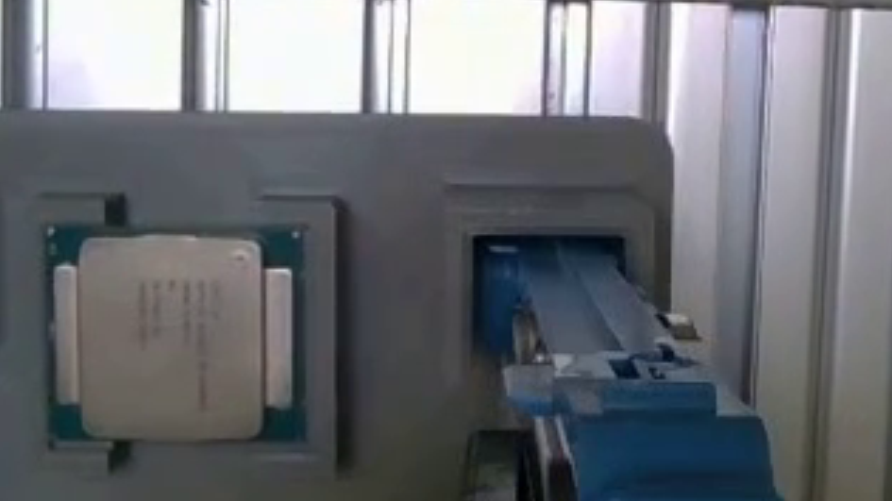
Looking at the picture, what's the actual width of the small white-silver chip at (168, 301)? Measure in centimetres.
Approximately 3.8 centimetres
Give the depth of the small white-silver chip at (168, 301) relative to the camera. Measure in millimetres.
Approximately 228 millimetres
